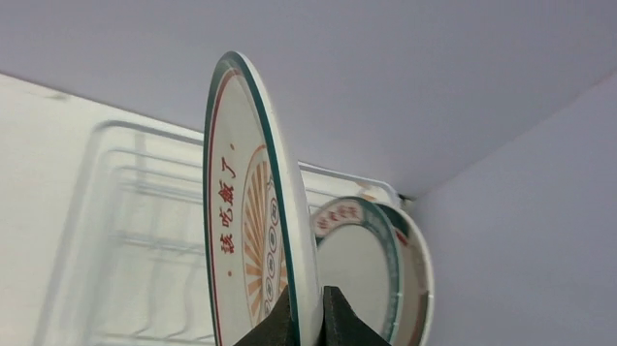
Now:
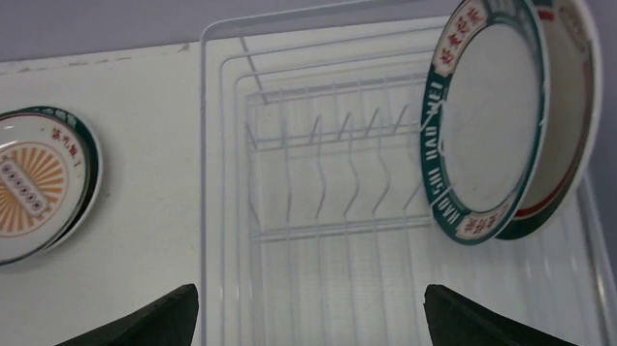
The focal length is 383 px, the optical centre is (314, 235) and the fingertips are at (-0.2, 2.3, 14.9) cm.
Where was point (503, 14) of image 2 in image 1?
[373, 227]
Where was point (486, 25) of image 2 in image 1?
[359, 224]
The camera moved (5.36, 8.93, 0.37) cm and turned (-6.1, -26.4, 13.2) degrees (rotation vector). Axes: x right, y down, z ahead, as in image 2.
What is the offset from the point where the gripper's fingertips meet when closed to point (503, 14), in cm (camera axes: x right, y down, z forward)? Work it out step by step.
Match in image 1: (373, 227)
Lens distortion: small
Corrected for the turn = (373, 227) rotated by (6.1, 26.4, -13.2) degrees = (574, 140)
Shift in y = 140 - 14 = 126 px
Pixels from centre = 140 - 235 = -95 px
Depth = (focal length · move down - pixels from centre · move ahead) / shift = (383 · 8.93 - (-95) · 0.37) / 126 = (3420.19 - (-35.15)) / 126 = 3455.34 / 126 = 27.4 cm
Right of the camera ≈ 13.7 cm
Down from the camera ≈ -16.0 cm
From the fingertips = (right, down, depth) - fingertips = (13.7, -16.0, 27.4) - (-0.2, 2.3, 14.9) = (13.9, -18.3, 12.5) cm
Would closing now pinch that exact spot? no
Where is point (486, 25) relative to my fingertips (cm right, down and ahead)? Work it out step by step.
Match in image 1: (359, 224)
Lens distortion: small
Corrected for the turn = (359, 224) rotated by (6.1, 26.4, -13.2) degrees = (554, 141)
Shift in y = 141 - 25 = 116 px
Pixels from centre = 141 - 235 = -94 px
Depth = (focal length · move down - pixels from centre · move ahead) / shift = (383 · 8.93 - (-94) · 0.37) / 116 = (3420.19 - (-34.78)) / 116 = 3454.97 / 116 = 29.8 cm
Right of the camera ≈ 13.6 cm
Down from the camera ≈ -16.6 cm
From the fingertips = (right, down, depth) - fingertips = (13.6, -16.6, 29.8) - (-0.2, 2.3, 14.9) = (13.8, -18.9, 14.9) cm
Would closing now pinch that exact spot? no
